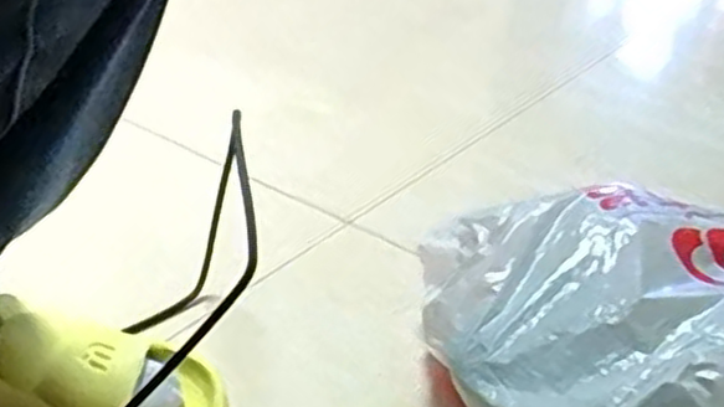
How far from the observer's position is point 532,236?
0.477m

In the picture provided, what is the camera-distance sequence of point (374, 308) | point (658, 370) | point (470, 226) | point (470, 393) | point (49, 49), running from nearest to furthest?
point (49, 49) < point (658, 370) < point (470, 393) < point (470, 226) < point (374, 308)

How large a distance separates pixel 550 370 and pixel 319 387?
0.161 meters

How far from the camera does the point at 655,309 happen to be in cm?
41.7

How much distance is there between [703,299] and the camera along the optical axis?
41.8 centimetres

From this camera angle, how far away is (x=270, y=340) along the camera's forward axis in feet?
1.858

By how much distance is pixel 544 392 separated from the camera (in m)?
0.403

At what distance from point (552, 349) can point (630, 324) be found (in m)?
0.037

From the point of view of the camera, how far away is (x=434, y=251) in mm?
558

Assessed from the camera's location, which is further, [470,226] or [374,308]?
[374,308]

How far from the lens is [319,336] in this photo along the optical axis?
1.851 ft

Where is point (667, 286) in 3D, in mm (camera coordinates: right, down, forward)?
(146, 40, 432)

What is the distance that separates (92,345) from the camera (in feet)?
1.518

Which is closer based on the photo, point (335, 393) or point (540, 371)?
point (540, 371)

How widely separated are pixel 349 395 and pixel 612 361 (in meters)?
0.171

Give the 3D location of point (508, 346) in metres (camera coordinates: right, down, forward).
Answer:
(0.070, 0.069, 0.429)

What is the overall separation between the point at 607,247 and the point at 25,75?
288mm

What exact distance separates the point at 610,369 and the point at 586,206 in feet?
0.360

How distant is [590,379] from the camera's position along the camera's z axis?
0.401 m

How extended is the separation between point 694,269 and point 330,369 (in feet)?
0.699

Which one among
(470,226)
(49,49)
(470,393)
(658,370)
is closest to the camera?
(49,49)

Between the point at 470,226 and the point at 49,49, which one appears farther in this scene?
the point at 470,226

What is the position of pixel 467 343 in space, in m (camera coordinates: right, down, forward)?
(0.052, 0.069, 0.440)
